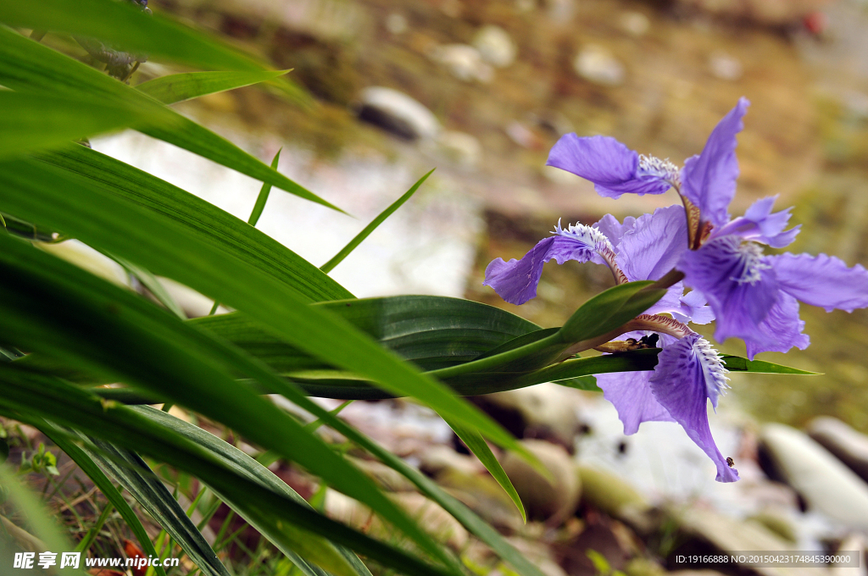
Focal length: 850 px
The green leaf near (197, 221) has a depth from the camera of 30.1 cm.
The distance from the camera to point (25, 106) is 20.3 cm.
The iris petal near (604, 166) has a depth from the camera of 30.6 cm.
